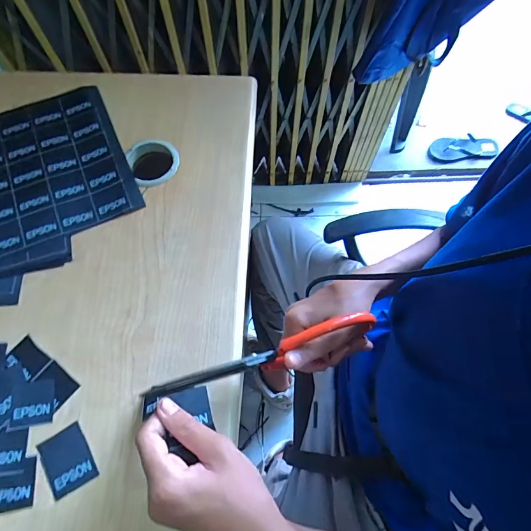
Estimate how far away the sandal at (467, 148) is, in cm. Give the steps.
Edge pixels: (427, 151), (497, 144)
Actual size ≈ 26.4 cm
Apparent size = sqrt((497 - 427)^2 + (151 - 144)^2) = 70 px
Focal length ≈ 360 px
Depth = focal length * actual size / apparent size = 360 * 26.4 / 70 = 135.8 cm
